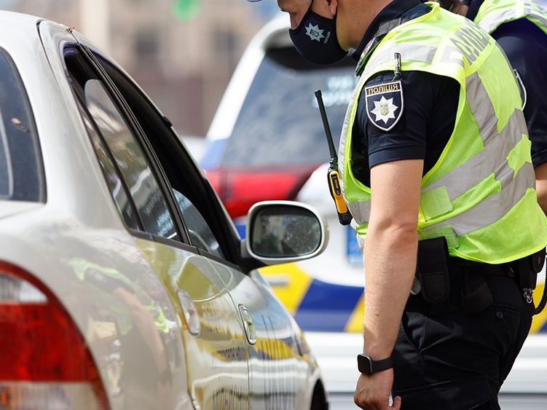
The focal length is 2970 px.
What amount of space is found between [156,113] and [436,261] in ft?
3.63

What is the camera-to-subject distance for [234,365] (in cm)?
579

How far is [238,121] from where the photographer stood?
35.0 ft

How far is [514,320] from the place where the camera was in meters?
6.66

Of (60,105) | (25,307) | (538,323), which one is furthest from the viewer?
(538,323)

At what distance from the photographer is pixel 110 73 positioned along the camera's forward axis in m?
6.73

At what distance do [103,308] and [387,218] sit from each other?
1.84 m

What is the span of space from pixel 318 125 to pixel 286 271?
2.13 feet

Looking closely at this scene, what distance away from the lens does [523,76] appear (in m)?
7.63

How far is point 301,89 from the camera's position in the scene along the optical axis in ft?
34.9

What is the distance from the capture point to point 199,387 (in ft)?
16.8

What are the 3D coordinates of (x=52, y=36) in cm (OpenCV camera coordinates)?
(-42, -32, 569)

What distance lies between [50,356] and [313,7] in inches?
104

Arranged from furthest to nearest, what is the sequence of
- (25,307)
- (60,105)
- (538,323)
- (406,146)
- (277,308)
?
(538,323), (277,308), (406,146), (60,105), (25,307)

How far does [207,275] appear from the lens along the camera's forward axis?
237 inches

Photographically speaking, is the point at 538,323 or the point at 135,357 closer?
the point at 135,357

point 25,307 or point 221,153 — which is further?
point 221,153

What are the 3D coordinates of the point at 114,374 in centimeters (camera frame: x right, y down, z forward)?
(-23, 25, 438)

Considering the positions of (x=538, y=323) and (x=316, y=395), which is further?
(x=538, y=323)

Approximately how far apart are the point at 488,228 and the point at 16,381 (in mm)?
2431

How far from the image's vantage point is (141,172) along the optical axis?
6.06 metres

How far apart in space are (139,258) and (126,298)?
0.36 meters

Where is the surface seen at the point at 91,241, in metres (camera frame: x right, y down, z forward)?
(-0.28, 0.06, 4.63)
